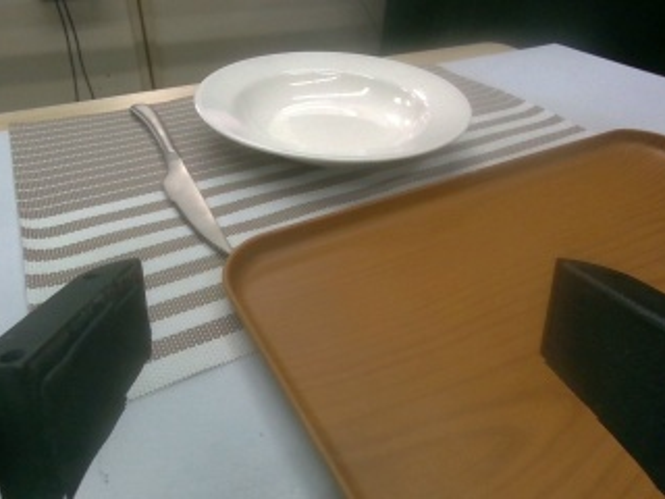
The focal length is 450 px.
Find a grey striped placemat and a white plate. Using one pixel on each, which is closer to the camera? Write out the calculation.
Grey striped placemat: pixel (100, 217), depth ≈ 27.5 cm
White plate: pixel (333, 109), depth ≈ 39.8 cm
Comparison: 27.5 < 39.8
Answer: grey striped placemat
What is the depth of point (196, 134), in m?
0.37
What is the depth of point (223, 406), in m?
0.18
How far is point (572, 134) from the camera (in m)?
0.39
